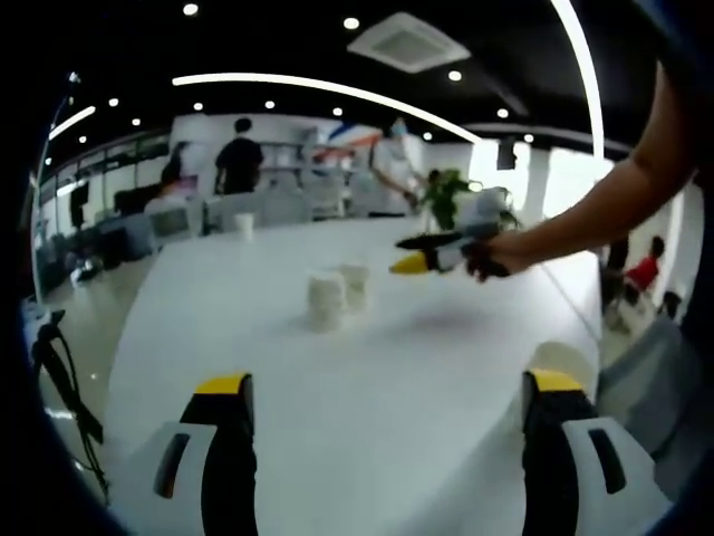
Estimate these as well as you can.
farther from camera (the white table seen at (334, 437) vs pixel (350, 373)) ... pixel (350, 373)
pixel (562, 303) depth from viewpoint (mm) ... 510
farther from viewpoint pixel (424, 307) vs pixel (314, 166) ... pixel (314, 166)
